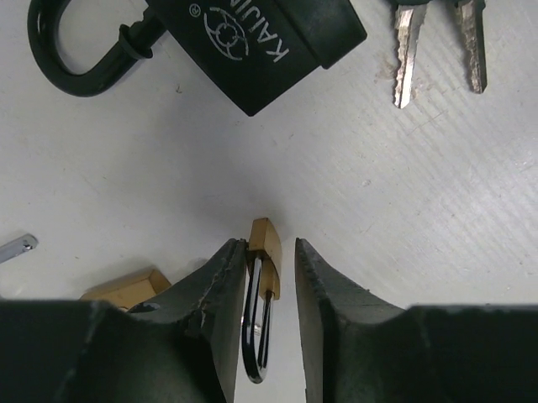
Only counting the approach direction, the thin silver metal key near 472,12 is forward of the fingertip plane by 4.1 cm.
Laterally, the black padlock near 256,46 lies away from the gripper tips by 0.4 cm left.
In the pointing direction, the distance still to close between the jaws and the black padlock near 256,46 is 2.1 cm.
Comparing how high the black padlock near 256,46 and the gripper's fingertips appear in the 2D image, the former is higher.
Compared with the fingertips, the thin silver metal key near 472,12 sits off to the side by 6.9 cm right.
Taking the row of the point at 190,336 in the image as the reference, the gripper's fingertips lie above it.
